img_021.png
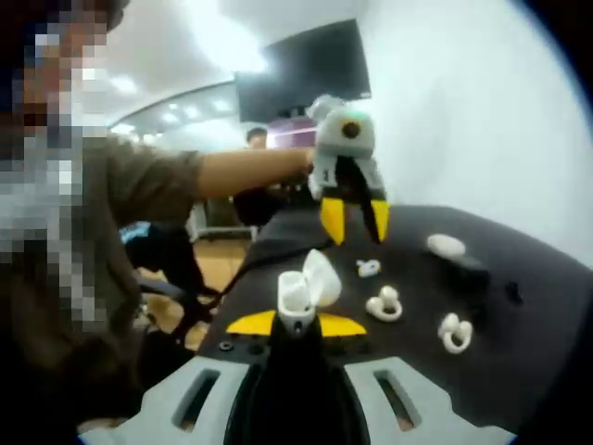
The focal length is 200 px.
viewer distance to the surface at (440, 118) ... 576 millimetres.
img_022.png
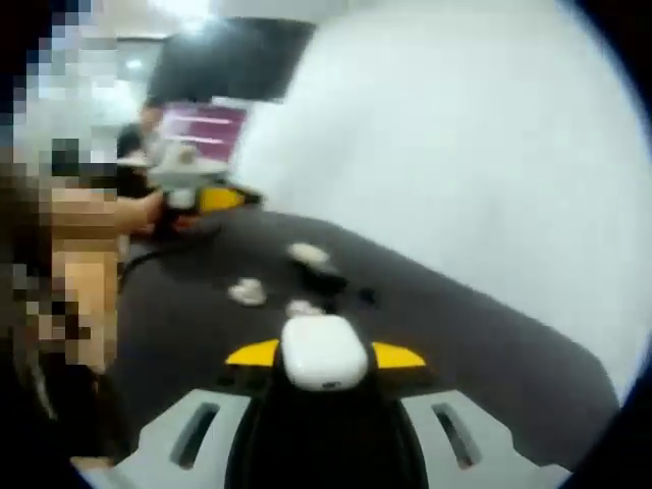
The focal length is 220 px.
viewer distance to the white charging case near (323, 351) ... 93 millimetres.
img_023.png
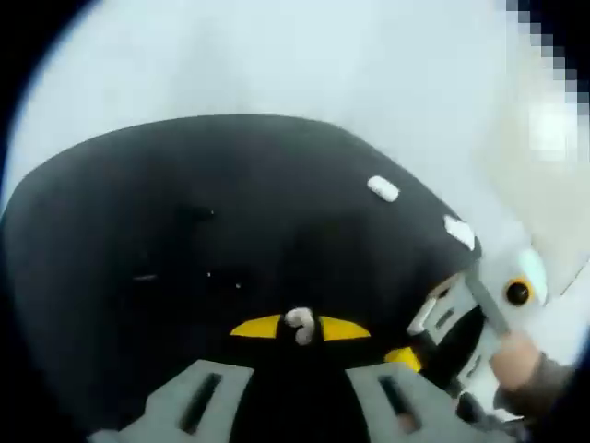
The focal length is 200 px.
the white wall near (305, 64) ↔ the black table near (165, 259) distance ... 635 millimetres.
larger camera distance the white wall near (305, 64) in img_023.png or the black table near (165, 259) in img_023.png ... The white wall.
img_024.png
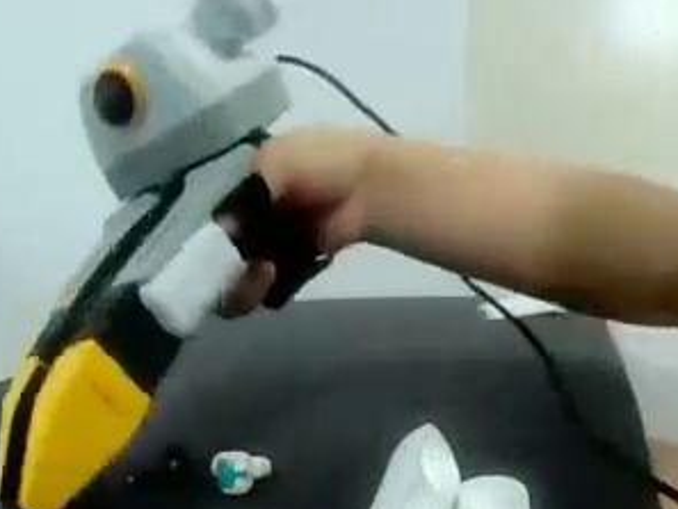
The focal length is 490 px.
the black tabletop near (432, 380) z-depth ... 312 millimetres.
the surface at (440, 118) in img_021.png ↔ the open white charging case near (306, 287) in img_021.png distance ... 903 millimetres.
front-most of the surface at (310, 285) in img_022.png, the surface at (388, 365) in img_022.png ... The surface at (388, 365) in img_022.png.
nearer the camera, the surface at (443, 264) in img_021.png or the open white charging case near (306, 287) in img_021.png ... The open white charging case near (306, 287) in img_021.png.
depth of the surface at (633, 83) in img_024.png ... 603 millimetres.
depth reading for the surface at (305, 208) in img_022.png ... 1065 millimetres.
